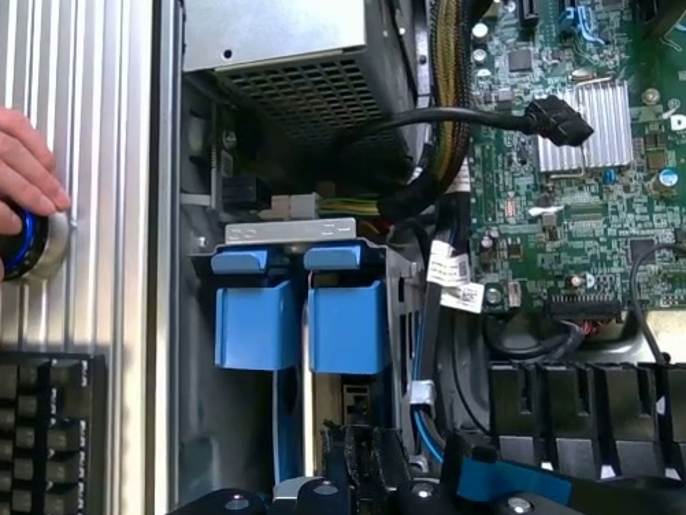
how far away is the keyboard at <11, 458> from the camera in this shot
~335 millimetres

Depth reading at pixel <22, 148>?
~346 millimetres

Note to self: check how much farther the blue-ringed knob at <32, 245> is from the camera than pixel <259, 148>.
~140 millimetres

